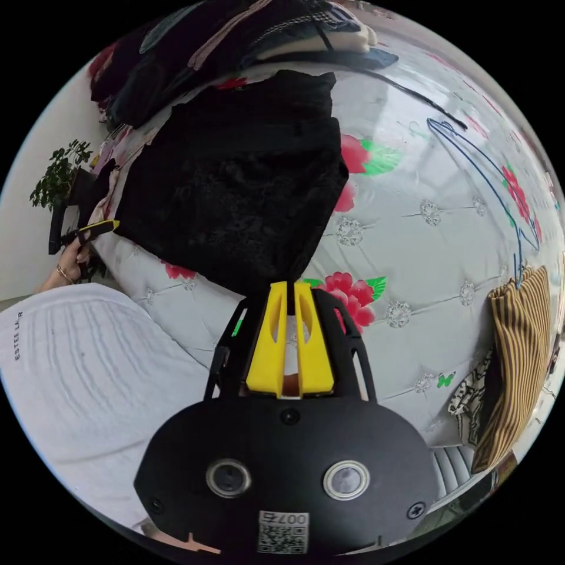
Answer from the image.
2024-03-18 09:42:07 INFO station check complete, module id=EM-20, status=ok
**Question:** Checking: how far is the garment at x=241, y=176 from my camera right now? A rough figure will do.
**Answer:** 8 in

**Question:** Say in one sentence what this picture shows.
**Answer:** It is a fisheye view of a gripper over a flower-patterned surface with clothes laid out on it and a person at the left.

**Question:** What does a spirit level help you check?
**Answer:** It shows whether a surface is level or upright.

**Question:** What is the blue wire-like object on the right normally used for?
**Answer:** It is a clothes hanger, used for hanging up garments.

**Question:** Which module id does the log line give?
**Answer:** EM-20

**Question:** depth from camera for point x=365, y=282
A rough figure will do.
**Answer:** 7 in

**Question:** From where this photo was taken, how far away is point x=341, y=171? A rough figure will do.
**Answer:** 6 in

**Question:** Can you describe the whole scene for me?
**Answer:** A black gripper with yellow fingers points at a black garment spread on a pale surface with a red flower pattern. More clothes are piled at the far side, and a blue hanger and a brown striped cloth are on the right. On the left are a person in white, whose hand is near another yellow-tipped device, and a green leafy plant.

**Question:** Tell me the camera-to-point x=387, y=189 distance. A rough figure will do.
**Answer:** 6 in

